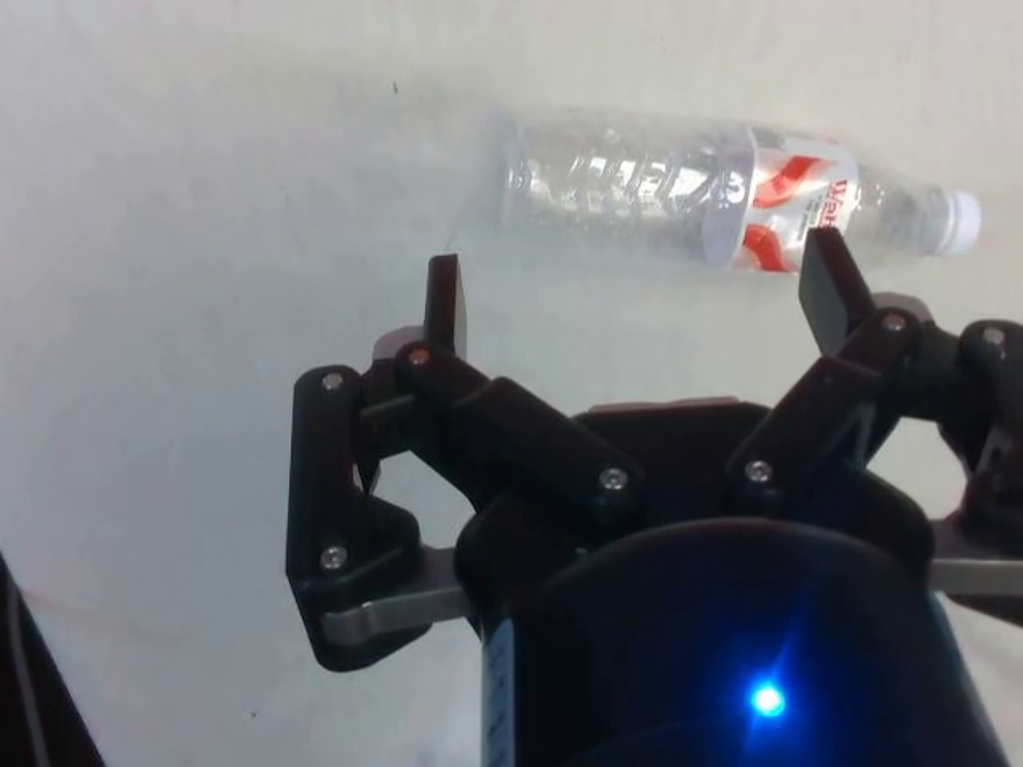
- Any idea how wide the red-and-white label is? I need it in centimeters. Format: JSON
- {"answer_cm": 4.7}
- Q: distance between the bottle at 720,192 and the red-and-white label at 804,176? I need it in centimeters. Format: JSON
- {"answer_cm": 3.8}
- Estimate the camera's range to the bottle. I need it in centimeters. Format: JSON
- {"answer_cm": 43.7}
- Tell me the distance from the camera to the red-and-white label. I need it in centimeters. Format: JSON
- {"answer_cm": 43.6}
